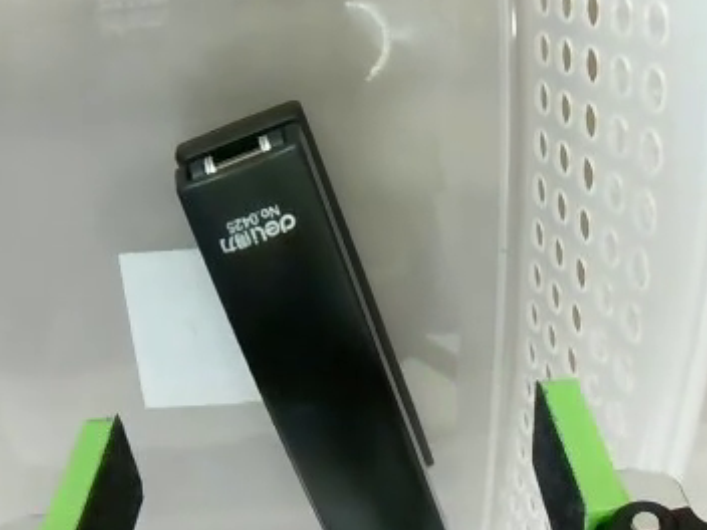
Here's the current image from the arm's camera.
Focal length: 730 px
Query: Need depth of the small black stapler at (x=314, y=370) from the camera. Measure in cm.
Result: Maybe 16 centimeters.
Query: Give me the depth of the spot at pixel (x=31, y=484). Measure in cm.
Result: Approximately 22 centimeters.
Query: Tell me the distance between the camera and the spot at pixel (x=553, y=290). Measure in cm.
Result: Somewhere near 18 centimeters.
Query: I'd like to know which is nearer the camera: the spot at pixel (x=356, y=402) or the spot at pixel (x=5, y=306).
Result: The spot at pixel (x=356, y=402) is nearer.
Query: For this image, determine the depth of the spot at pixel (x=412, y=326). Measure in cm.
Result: That's 21 centimeters.
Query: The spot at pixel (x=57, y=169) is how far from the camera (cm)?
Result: 17 centimeters.
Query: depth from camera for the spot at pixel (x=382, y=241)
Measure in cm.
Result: 20 centimeters.
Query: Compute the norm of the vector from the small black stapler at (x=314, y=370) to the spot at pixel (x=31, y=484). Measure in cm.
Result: About 12 centimeters apart.
